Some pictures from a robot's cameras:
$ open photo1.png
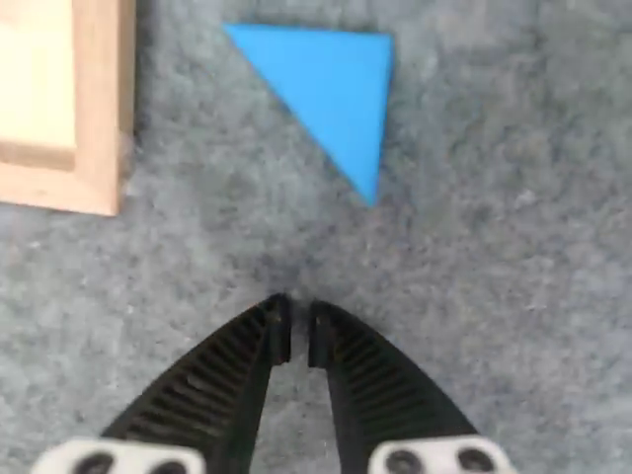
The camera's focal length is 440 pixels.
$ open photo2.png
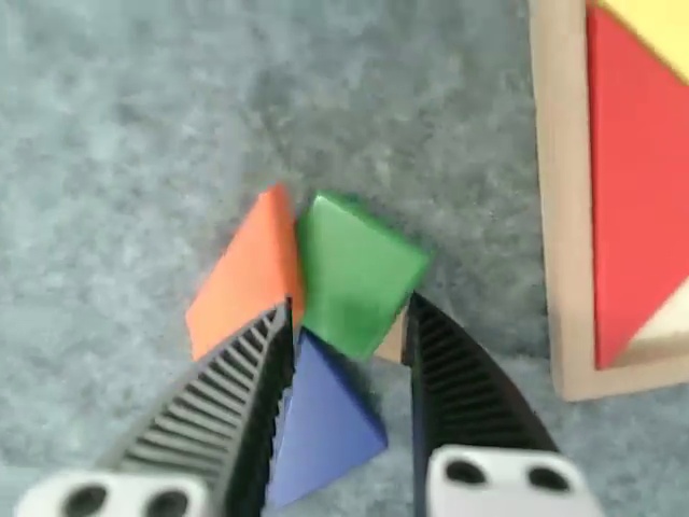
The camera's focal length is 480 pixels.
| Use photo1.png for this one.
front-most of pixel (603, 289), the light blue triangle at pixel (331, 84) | the light blue triangle at pixel (331, 84) |
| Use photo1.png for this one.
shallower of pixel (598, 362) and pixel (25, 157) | pixel (25, 157) |
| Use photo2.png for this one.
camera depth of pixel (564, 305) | 13.7 cm |
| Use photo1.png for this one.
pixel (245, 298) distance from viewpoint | 11.6 cm |
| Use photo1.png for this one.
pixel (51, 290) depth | 11.5 cm |
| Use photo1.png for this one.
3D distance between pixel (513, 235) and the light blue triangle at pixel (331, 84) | 5.9 cm |
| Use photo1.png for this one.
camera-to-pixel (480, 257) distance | 11.4 cm |
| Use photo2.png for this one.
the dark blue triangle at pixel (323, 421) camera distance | 14.5 cm |
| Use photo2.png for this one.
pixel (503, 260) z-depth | 14.3 cm |
